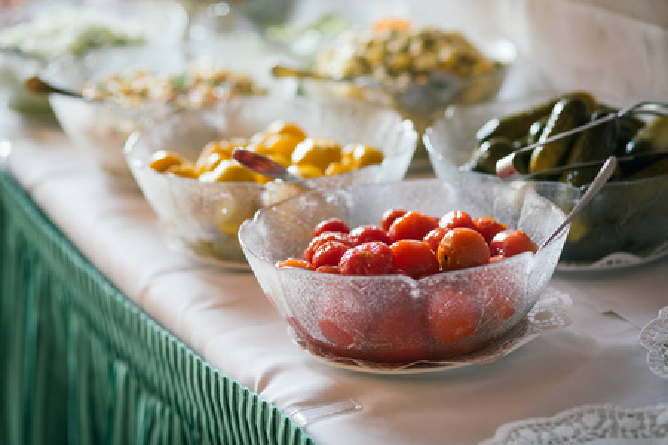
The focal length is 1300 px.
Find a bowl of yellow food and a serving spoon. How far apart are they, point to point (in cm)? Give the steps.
Bowl of yellow food: pixel (270, 132), depth: about 119.8 cm
Serving spoon: pixel (587, 196), depth: about 88.1 cm
Difference in the image plane: about 23.9 cm
Depth difference = 119.8 - 88.1 = 31.7 cm
Distance = sqrt(difference in the image plane^2 + depth difference^2) = sqrt(23.9^2 + 31.7^2) = 39.7 cm
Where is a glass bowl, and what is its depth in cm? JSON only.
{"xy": [400, 297], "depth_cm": 83.0}
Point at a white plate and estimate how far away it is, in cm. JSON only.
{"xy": [483, 356], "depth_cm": 85.8}
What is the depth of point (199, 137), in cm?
128.7
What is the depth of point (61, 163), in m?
1.45
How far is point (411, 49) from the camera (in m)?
1.36
